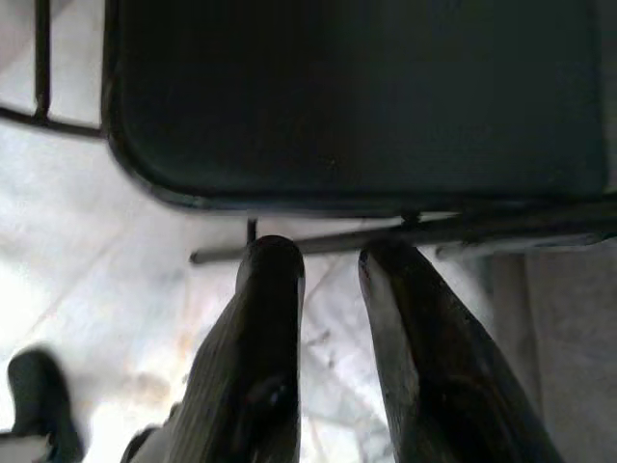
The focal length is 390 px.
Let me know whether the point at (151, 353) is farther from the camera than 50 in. no
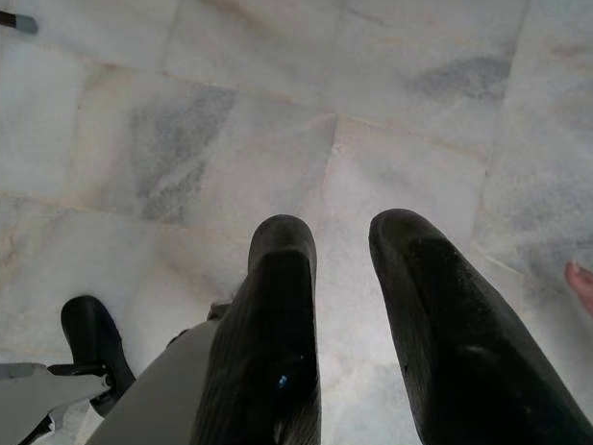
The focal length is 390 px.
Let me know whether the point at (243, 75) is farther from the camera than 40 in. no
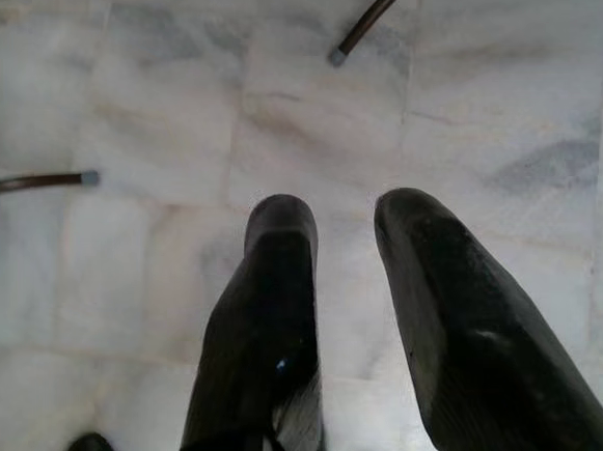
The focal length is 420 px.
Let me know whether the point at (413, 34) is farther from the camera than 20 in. yes
